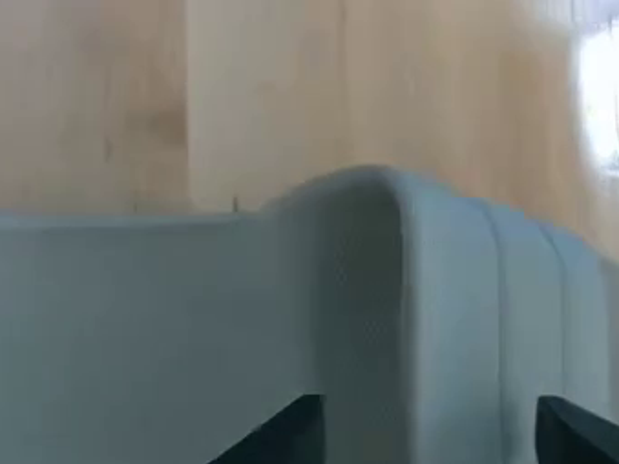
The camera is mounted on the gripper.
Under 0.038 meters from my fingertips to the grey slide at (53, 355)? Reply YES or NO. NO.
